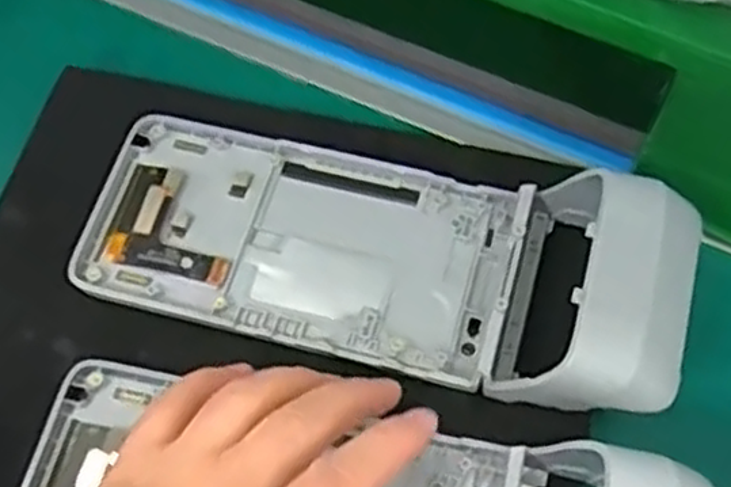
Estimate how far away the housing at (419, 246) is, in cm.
32.7
